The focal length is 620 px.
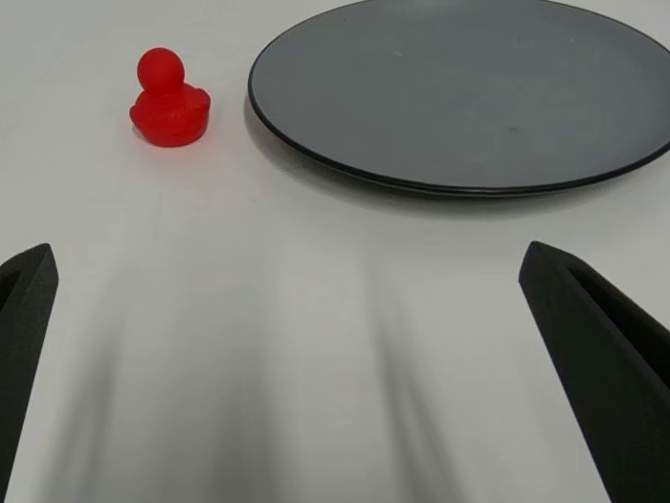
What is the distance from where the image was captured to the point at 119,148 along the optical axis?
342mm

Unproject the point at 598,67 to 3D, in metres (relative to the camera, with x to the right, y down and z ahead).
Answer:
(0.145, -0.102, 0.373)

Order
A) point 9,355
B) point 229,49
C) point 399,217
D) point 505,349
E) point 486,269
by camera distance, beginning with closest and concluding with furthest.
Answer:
point 9,355 < point 505,349 < point 486,269 < point 399,217 < point 229,49

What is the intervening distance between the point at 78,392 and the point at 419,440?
0.122m

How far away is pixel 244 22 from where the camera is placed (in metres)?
0.475

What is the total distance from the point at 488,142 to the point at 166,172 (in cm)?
16.5

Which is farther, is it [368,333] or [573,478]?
[368,333]

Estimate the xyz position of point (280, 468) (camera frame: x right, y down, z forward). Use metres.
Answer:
(-0.017, 0.069, 0.193)

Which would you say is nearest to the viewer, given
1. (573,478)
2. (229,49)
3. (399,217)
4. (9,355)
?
(9,355)

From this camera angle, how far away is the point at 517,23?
415mm

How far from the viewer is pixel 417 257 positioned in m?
0.271

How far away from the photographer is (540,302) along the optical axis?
123 mm

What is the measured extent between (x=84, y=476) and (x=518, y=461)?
138 mm

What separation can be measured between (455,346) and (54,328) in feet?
0.516

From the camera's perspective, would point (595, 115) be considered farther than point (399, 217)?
Yes

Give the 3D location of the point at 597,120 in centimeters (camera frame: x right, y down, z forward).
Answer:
(13.1, -6.6, 33.7)

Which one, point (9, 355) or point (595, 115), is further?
point (595, 115)

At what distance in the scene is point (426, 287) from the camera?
25.7 centimetres

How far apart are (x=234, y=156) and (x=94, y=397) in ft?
0.536

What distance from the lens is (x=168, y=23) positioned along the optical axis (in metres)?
0.481

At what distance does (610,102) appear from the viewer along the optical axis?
34.8cm

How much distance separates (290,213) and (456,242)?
7.6 centimetres

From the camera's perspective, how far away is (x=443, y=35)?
41.5cm
